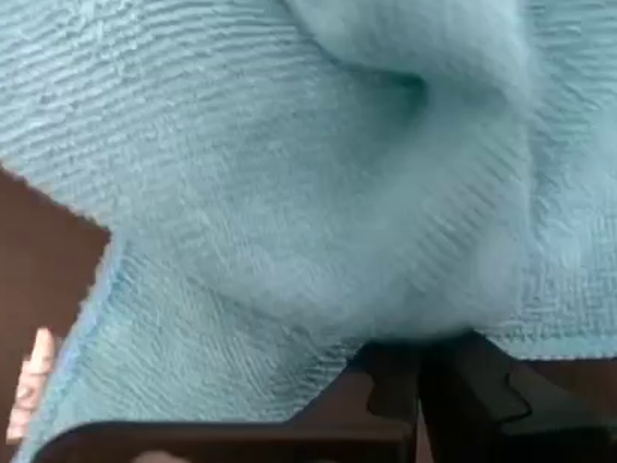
- quick check: the spot at pixel (8, 445) or the spot at pixel (379, 292) closer to cam? Reply in plain English.
- The spot at pixel (379, 292) is the nearer one.
- What's the depth of the spot at pixel (57, 321) in this frame, in cm? Roughly is fine. Reply in plain English.
- 12 centimeters or so.
- how far away is the spot at pixel (559, 303) from the camera in this shot
I need it in cm. Roughly is fine. Reply in plain English.
- 9 centimeters, roughly.
- What's the range from the camera to the spot at pixel (131, 212), in cm? Roughly is fine. Reply in plain English.
- 10 centimeters or so.
- What is the distance between the spot at pixel (262, 367) and the spot at pixel (8, 445), measured point to point, in cm? Roughly is fine. Reply in plain English.
- roughly 7 centimeters
- Tell me the distance between the camera and the spot at pixel (598, 336). I need it in cm. Roughly is fine. Reply in plain English.
- Maybe 9 centimeters.
